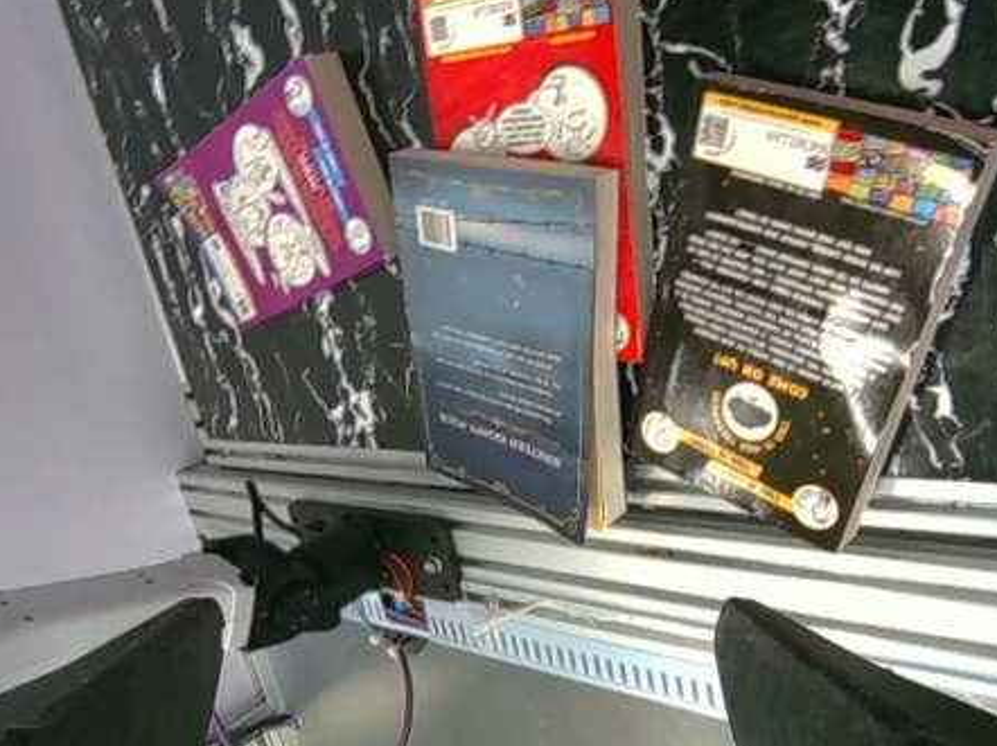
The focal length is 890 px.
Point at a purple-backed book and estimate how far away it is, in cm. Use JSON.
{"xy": [283, 199], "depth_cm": 59.8}
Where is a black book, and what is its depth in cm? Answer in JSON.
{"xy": [831, 206], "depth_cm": 37.2}
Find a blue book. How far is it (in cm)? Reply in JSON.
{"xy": [508, 240], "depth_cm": 47.1}
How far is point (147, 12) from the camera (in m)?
0.655
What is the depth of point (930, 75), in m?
0.345
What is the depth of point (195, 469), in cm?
93.4
